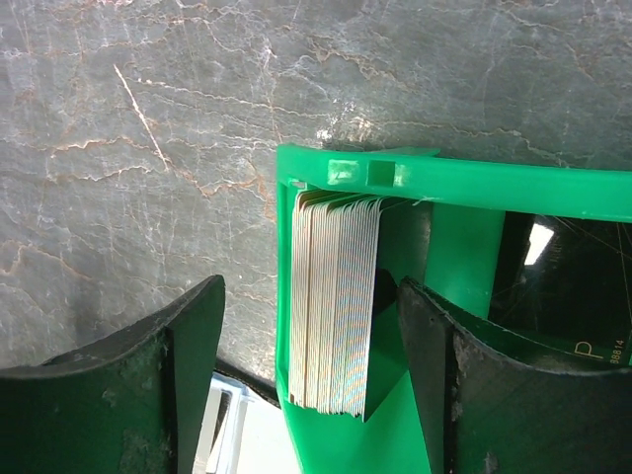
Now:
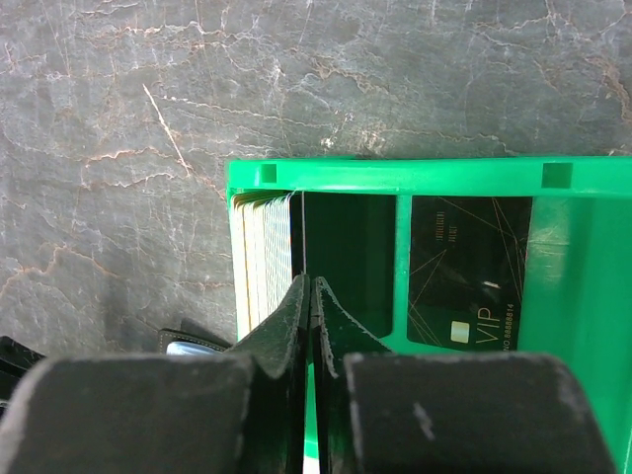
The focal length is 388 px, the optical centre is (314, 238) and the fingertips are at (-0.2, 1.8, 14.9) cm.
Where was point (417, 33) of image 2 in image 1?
[430, 10]
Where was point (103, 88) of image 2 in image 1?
[68, 68]
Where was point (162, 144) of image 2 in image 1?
[136, 134]
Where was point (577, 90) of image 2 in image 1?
[615, 79]
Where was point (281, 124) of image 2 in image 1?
[272, 114]
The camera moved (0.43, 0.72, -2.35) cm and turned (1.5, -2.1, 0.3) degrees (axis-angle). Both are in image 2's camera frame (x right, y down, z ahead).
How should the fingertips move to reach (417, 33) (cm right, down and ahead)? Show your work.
In image 1: (430, 10)
Lens distortion: small
Corrected for the turn = (430, 10) rotated by (-1.5, 2.1, -0.3) degrees = (443, 20)
Parallax in x = 443 − 417 = 26 px
Pixels from centre = 443 − 314 = 129 px
Depth = (focal length × move right − pixels from centre × move ahead) / parallax = (388 × 0.43 − 129 × (-2.35)) / 26 = (166.84 − (-303.15)) / 26 = 469.99 / 26 = 18.1 cm
Right of the camera ≈ 4.9 cm
Down from the camera ≈ -9.7 cm
Offset = (right, down, depth) − fingertips = (4.9, -9.7, 18.1) − (-0.2, 1.8, 14.9) = (5.1, -11.5, 3.2) cm
Would closing now pinch that exact spot? no
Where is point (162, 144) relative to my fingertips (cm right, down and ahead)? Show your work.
In image 1: (136, 134)
Lens distortion: small
Corrected for the turn = (136, 134) rotated by (-1.5, 2.1, -0.3) degrees = (154, 147)
Parallax in x = 154 − 162 = -8 px, too small to triangulate
Depth ≈ 25.9 cm
Right of the camera = (x − centre x) × depth / focal length = (162 − 314) × 25.9 / 388 = -10.1 cm
Down from the camera = (y − centre y) × depth / focal length = (144 − 238) × 25.9 / 388 = -6.3 cm
Offset = (right, down, depth) − fingertips = (-10.1, -6.3, 25.9) − (-0.2, 1.8, 14.9) = (-9.9, -8.1, 11.0) cm
Would closing now pinch that exact spot? no
